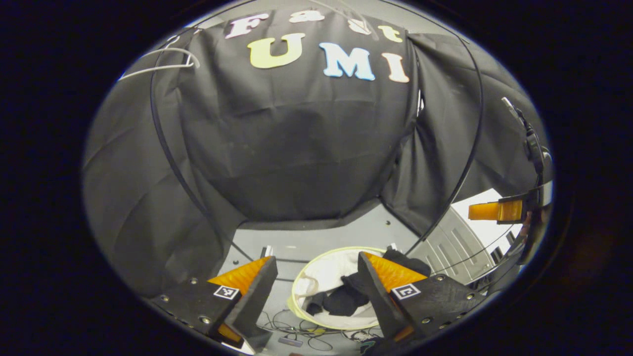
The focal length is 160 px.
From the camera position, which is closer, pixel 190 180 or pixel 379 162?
pixel 190 180

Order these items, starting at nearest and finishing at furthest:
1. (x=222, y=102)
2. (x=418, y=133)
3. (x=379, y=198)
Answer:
(x=222, y=102), (x=418, y=133), (x=379, y=198)

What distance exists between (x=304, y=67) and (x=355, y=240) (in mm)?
1223

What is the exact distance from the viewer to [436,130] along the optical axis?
771 millimetres

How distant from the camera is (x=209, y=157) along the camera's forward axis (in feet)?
2.461

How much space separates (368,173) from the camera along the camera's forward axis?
98.5cm

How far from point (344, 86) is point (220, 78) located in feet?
2.208

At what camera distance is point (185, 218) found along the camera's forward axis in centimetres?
62.2

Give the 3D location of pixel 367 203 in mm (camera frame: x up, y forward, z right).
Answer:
(-215, 1180, 404)

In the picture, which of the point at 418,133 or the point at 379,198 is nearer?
the point at 418,133

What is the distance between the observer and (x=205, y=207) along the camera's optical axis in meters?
0.794

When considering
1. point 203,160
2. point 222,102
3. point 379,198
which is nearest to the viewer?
point 222,102

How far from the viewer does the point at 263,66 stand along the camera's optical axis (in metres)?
0.567

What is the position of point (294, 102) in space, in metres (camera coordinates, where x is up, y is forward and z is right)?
(0.429, 0.684, -0.101)

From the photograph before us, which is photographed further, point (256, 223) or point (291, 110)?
point (256, 223)

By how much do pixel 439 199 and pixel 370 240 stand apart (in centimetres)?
58.7

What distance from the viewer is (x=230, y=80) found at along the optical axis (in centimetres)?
56.7

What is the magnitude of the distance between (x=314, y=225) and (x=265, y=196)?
428 mm

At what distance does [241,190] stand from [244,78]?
0.732m

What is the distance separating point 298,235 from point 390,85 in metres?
1.309

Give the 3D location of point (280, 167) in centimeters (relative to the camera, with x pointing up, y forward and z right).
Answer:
(7.7, 84.2, -19.4)

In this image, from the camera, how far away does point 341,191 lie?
1.001 meters

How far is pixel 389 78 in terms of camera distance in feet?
2.377
